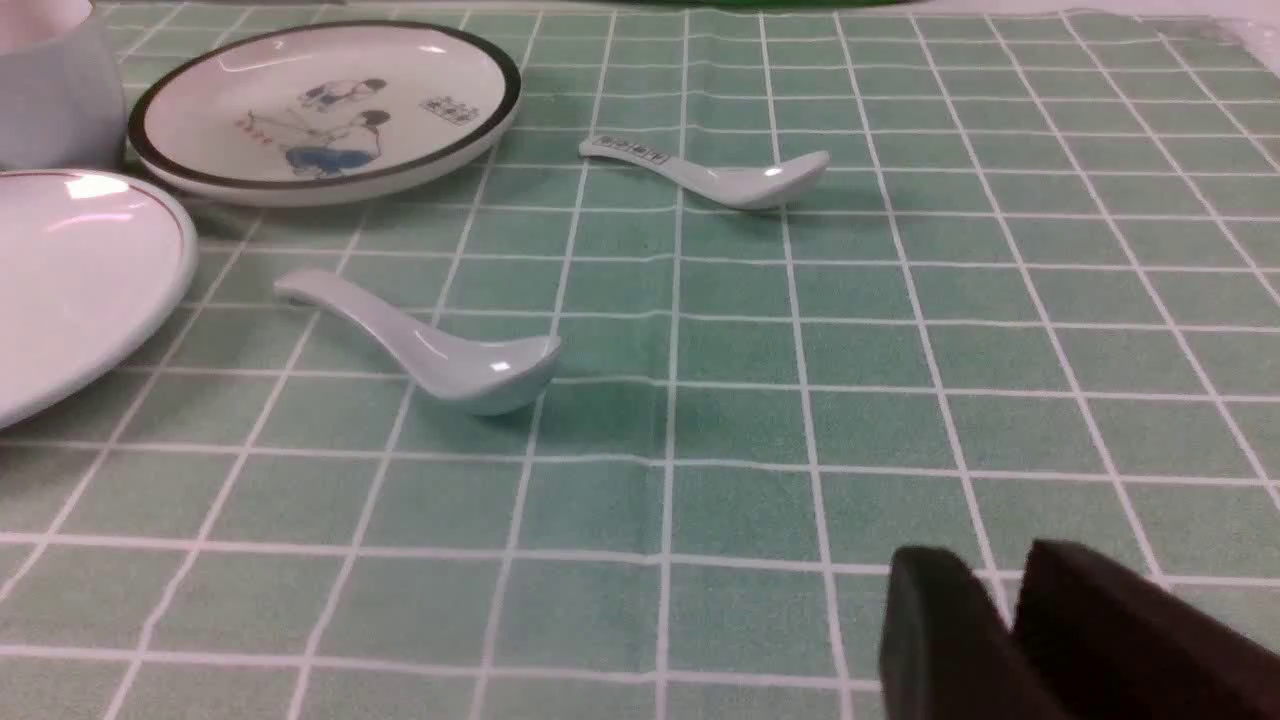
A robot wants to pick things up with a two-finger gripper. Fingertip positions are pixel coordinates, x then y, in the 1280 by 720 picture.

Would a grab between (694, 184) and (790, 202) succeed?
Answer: No

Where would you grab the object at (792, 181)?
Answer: [[719, 152], [810, 229]]

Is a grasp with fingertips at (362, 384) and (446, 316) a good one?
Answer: Yes

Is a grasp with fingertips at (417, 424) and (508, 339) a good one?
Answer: Yes

